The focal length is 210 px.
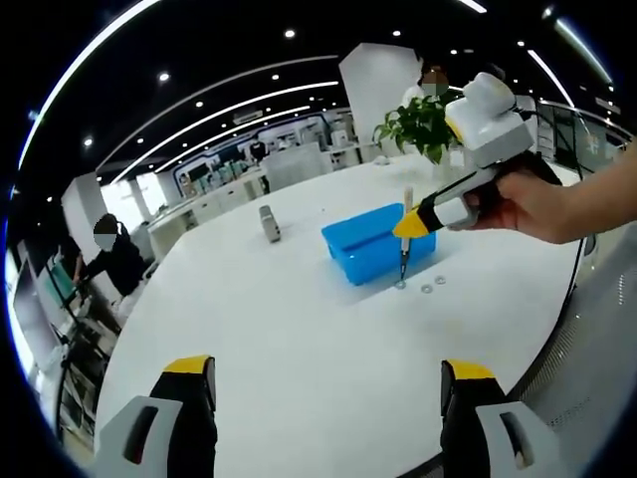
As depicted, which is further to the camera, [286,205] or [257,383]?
[286,205]

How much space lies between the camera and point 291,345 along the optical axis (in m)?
0.245

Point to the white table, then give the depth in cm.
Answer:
(300, 328), 26.6 cm

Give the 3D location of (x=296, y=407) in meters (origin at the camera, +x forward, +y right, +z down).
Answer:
(0.172, -0.034, 0.154)

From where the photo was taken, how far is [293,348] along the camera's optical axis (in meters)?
0.240

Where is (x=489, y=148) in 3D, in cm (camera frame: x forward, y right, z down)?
(11.6, 12.9, -8.7)

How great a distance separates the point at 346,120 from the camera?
405.7 cm

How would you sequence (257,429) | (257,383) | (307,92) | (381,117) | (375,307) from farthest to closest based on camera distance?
(307,92) > (381,117) > (375,307) > (257,383) > (257,429)

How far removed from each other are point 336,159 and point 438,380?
3.839m

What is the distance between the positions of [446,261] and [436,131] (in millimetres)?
500

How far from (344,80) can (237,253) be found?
3.564 metres

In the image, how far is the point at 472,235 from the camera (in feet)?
1.074

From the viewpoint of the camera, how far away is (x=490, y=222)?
0.171m

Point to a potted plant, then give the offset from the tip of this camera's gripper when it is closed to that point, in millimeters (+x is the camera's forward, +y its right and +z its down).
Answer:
(419, 119), offset (419, 292, -508)

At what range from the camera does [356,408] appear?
0.159m

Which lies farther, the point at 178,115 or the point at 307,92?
the point at 307,92

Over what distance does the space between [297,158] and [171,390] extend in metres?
1.748

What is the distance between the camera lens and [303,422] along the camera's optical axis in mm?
157

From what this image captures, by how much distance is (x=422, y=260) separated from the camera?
313 millimetres
